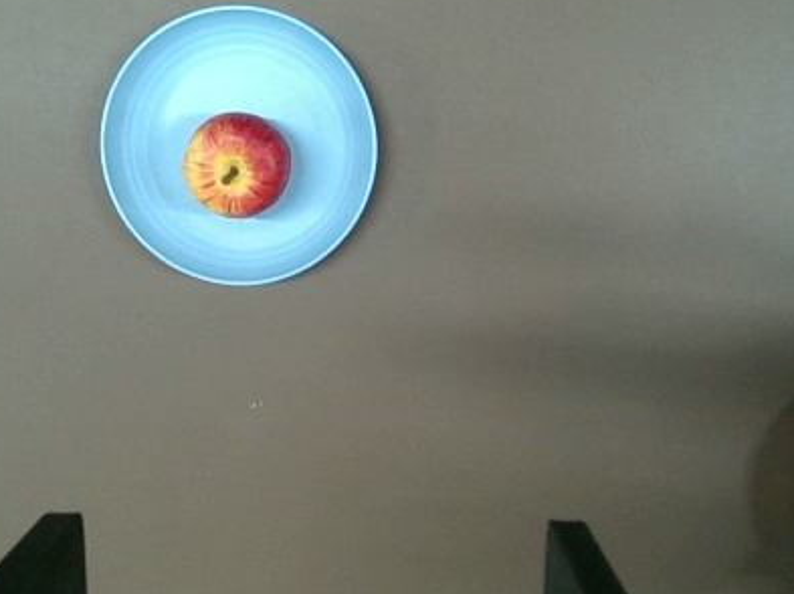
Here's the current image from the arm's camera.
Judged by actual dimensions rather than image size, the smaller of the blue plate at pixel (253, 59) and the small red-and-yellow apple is the small red-and-yellow apple.
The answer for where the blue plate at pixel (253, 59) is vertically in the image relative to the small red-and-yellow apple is up.
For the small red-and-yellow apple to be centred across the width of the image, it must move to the right.
